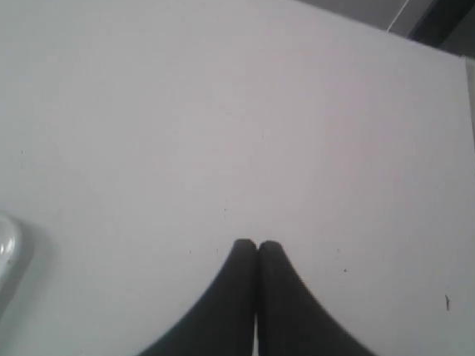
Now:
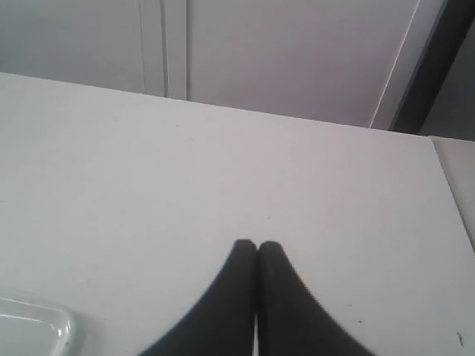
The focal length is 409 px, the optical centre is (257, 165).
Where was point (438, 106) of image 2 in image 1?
[473, 16]
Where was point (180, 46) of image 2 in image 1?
out of view
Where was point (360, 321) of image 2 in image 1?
[346, 270]
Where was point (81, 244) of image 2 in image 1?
[34, 139]
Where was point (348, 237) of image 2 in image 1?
[350, 172]
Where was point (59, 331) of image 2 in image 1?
[1, 246]
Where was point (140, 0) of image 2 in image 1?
out of view
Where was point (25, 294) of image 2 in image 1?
out of view
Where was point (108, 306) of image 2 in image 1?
[62, 220]
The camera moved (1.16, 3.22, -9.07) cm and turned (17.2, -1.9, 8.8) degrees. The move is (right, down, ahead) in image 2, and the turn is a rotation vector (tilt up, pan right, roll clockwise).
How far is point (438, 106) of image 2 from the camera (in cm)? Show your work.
In image 1: (473, 16)
Lens distortion: small
Without the rotation = (473, 16) rotated by (-17.2, 1.9, -8.8) degrees = (460, 113)
Parallax in x = 460 - 438 = 22 px
Pixels from centre = 460 - 257 = 203 px
Depth = (focal length * move right - pixels from centre * move ahead) / parallax = (409 * 1.16 - 203 * (-9.07)) / 22 = (474.44 - (-1841.21)) / 22 = 2315.65 / 22 = 105.3 cm
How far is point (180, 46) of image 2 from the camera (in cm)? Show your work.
In image 1: out of view, so can't triangulate
Depth by eye: about 105.0 cm
